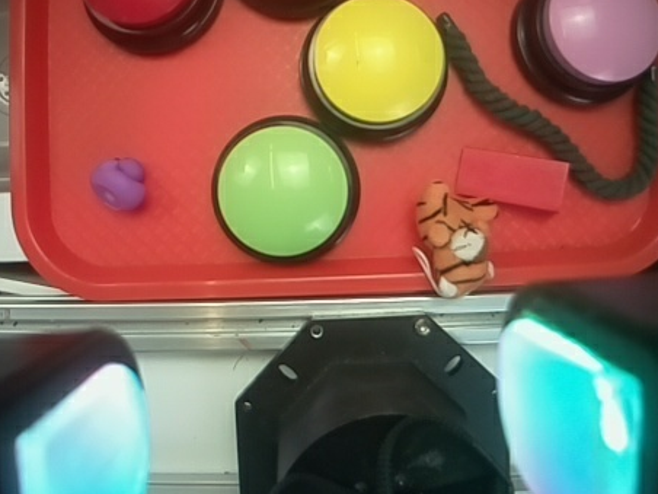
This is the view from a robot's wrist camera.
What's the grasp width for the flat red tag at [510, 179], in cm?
3.0 centimetres
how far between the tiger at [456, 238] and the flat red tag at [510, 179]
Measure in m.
0.057 metres
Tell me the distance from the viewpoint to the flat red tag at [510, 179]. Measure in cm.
28.3 centimetres
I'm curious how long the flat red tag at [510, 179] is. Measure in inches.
2.4 inches
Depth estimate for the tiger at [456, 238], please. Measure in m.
0.257 metres
